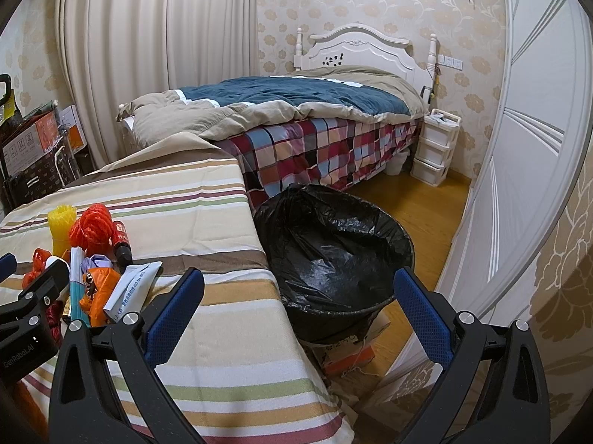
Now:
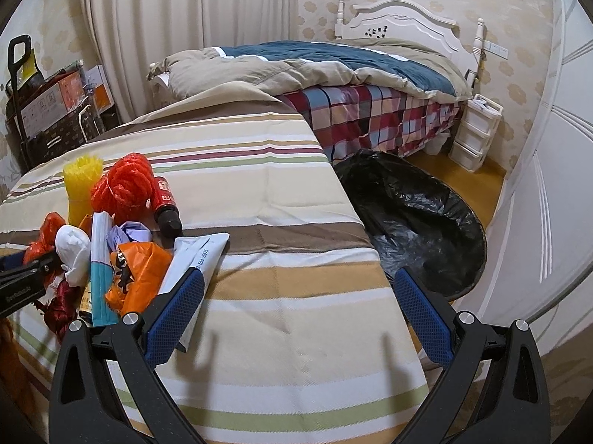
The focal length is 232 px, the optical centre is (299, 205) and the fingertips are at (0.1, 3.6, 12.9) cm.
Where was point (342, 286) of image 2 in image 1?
[236, 297]
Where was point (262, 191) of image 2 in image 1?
[190, 229]
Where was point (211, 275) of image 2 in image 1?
[147, 290]
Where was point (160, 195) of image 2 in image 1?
[117, 235]
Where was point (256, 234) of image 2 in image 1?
[180, 262]
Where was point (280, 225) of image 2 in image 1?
[197, 254]
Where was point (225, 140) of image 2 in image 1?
[169, 188]
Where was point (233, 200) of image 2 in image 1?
[168, 237]
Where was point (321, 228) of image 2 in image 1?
[226, 255]
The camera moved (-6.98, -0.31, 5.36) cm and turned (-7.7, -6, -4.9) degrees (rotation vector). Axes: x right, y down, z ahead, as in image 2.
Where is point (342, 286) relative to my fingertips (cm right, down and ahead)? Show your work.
Match in image 1: (236, 297)
Lens distortion: too large to triangulate
Estimated depth: about 14.5 cm
Right of the camera: about 2.8 cm
Down from the camera: about 5.4 cm
From the fingertips = (right, down, depth) - fingertips = (2.8, 5.4, 14.5) - (0.1, 3.6, 12.9) = (2.7, 1.8, 1.6) cm
Would closing now pinch that exact spot? no
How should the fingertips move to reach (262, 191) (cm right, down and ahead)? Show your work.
Match in image 1: (190, 229)
Lens distortion: too large to triangulate
Estimated depth: about 21.4 cm
Right of the camera = (x - centre x) * depth / focal length = (262 - 299) * 21.4 / 232 = -3.4 cm
Down from the camera = (y - centre y) * depth / focal length = (191 - 205) * 21.4 / 232 = -1.3 cm
From the fingertips = (right, down, depth) - fingertips = (-3.4, -1.3, 21.4) - (0.1, 3.6, 12.9) = (-3.5, -4.9, 8.5) cm
Would closing now pinch that exact spot? no
